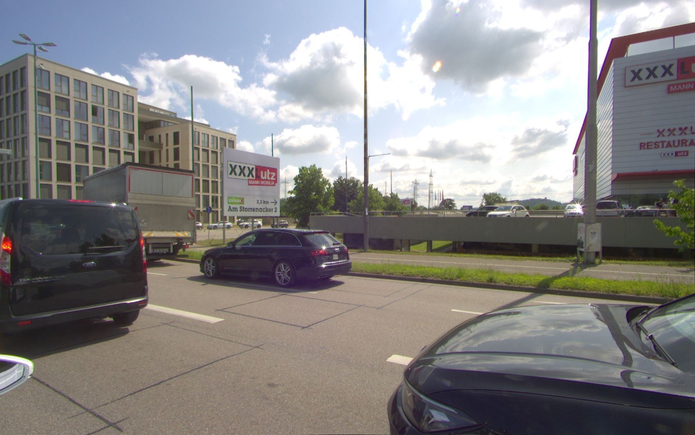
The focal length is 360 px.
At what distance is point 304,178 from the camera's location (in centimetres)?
3813

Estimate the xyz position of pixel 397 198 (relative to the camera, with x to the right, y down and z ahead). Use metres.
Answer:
(8.61, -4.21, 61.53)

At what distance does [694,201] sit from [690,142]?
198ft

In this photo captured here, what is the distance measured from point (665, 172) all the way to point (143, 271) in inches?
2627

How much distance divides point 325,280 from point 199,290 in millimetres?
3281

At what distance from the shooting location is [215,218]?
77782 mm

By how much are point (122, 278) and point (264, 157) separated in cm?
2134

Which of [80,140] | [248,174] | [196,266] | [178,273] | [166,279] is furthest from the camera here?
[80,140]

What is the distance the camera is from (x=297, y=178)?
3749cm

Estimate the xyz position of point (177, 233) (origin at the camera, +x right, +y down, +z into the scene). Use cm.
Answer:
(-679, 38, 1419)

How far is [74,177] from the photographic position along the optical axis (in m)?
60.8

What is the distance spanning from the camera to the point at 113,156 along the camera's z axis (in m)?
66.7

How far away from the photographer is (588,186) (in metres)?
11.5

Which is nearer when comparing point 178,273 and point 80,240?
point 80,240

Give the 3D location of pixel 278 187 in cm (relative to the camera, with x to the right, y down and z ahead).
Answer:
(-519, -262, 2652)

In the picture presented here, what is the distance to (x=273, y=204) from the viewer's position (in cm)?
2616

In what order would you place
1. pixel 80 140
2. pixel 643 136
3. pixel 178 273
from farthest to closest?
pixel 80 140, pixel 643 136, pixel 178 273

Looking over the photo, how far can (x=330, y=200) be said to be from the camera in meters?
38.6

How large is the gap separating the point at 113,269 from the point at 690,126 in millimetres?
74699

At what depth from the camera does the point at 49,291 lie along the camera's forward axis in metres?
4.23

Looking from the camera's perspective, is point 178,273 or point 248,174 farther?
point 248,174

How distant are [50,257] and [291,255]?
4964mm

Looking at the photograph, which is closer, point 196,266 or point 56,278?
point 56,278
